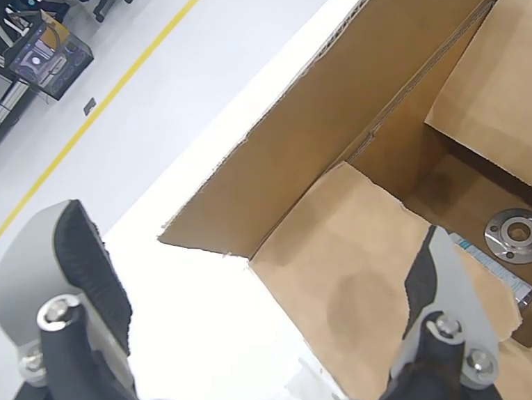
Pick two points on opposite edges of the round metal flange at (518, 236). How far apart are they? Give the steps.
True size ≈ 5.3 cm
Edges: (518, 208), (518, 263)
Size in the image = 263 - 208 = 55 px
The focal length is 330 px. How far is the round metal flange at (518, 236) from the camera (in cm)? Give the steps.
Distance from the camera = focal length × true size / size in the image = 330 × 5.3 / 55 = 31.8 cm
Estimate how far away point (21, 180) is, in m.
2.459
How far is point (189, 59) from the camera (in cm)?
182.5
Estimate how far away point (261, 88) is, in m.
0.586
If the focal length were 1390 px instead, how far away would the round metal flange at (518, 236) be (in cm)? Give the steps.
Distance from the camera = focal length × true size / size in the image = 1390 × 5.3 / 55 = 133.9 cm
